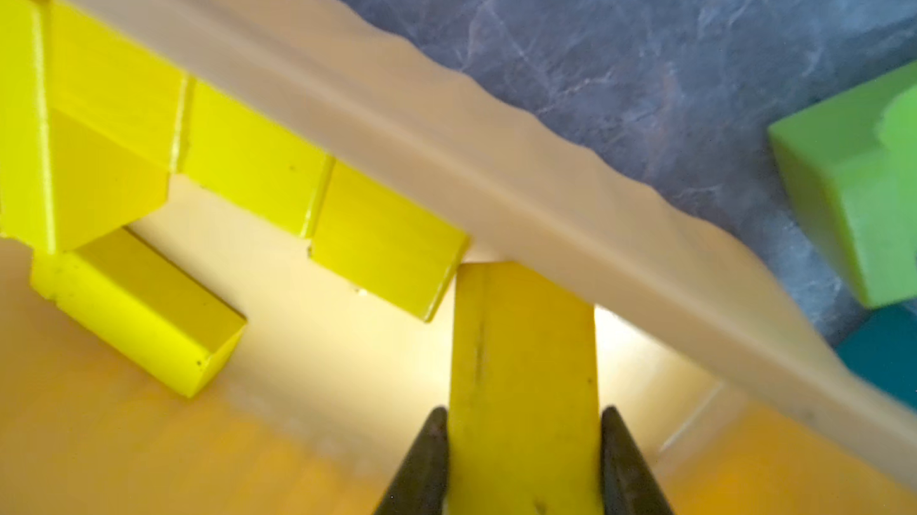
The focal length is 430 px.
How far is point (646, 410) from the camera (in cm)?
12.6
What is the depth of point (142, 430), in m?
0.14
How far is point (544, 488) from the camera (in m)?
0.07
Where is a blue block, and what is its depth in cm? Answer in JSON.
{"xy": [905, 353], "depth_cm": 9.8}
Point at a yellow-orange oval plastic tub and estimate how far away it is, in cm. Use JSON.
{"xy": [76, 475], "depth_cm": 12.2}
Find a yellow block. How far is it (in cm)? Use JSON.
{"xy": [524, 501], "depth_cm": 7.3}
